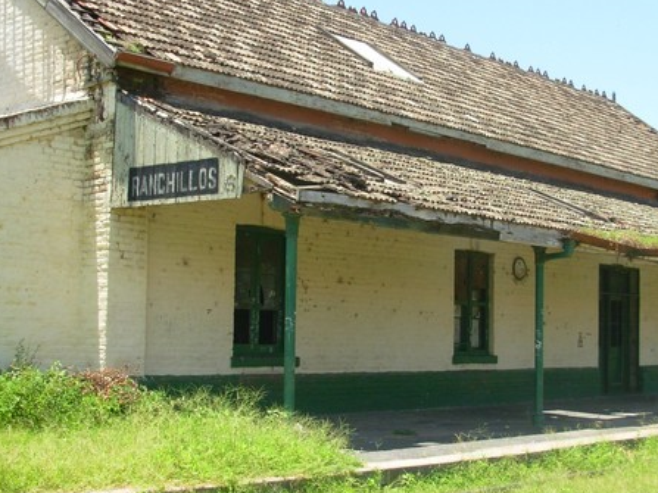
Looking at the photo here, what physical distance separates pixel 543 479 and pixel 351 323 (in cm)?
515

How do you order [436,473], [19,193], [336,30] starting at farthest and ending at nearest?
[336,30] > [19,193] > [436,473]

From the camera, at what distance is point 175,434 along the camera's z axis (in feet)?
32.1

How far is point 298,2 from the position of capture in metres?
19.1

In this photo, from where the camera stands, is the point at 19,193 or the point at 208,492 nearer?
the point at 208,492

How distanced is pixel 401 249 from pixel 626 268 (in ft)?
21.5

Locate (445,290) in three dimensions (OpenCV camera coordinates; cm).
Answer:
(182, 69, 1613)

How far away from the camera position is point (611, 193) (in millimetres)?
20746

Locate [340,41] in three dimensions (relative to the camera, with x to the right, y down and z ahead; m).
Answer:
(0.21, -3.53, 17.95)

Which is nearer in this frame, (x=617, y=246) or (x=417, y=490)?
(x=417, y=490)

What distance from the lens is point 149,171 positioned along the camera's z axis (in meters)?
11.7

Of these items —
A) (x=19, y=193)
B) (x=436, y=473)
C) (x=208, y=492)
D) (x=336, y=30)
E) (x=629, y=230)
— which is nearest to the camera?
(x=208, y=492)

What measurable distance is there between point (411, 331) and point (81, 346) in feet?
17.2

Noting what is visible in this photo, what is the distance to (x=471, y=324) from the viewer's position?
16.7m

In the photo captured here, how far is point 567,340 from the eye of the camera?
60.6ft

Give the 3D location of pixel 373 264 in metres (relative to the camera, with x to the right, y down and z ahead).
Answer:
(0.64, 0.26, 15.00)

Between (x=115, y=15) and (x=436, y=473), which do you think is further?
(x=115, y=15)

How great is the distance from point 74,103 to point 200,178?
88.5 inches

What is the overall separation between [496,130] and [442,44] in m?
5.13

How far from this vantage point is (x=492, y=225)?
12533 millimetres

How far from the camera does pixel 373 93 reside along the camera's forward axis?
1617cm

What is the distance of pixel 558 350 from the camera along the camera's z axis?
18.3 m

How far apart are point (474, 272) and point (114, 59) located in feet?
23.7
